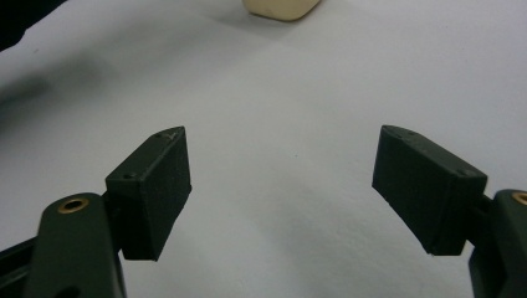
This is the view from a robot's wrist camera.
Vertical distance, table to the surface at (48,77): 0.0 in
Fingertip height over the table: 2.5 in
